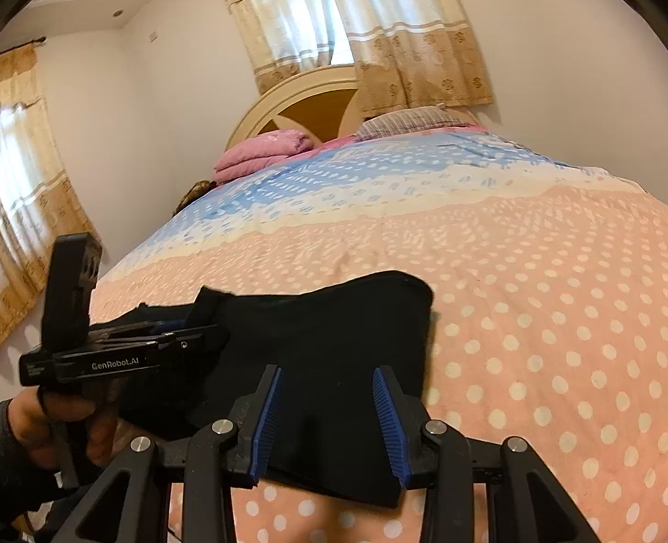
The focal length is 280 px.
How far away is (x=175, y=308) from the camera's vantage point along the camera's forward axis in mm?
293

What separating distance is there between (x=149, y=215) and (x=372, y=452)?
2438 millimetres

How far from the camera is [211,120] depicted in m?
1.872

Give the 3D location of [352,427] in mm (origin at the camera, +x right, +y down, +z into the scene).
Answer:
(10, 78, 127)

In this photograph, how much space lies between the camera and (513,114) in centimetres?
140.9

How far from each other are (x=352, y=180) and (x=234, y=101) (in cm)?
172.8

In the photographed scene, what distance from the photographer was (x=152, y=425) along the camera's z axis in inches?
6.93

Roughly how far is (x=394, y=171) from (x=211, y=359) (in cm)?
58.9

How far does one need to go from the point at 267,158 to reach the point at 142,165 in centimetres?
130.0

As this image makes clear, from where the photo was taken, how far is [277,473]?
125mm

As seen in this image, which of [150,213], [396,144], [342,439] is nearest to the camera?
[342,439]

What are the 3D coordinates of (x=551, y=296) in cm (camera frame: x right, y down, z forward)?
(14.5, 1.2, 14.6)

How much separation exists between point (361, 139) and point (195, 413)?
1491 mm

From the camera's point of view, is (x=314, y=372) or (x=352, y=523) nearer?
(x=352, y=523)

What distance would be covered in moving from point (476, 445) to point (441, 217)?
0.325 m

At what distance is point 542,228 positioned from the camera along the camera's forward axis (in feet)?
0.741

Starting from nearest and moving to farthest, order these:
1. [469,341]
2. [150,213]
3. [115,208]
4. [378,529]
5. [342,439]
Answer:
[378,529] → [342,439] → [469,341] → [115,208] → [150,213]

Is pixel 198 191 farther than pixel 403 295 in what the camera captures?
Yes

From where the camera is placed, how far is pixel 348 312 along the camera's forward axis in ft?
0.570

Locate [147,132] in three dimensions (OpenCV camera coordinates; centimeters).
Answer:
(-163.3, -129.4, 188.6)

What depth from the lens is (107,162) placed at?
151.3 cm

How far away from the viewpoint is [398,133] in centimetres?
134.3

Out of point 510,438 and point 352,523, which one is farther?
point 352,523
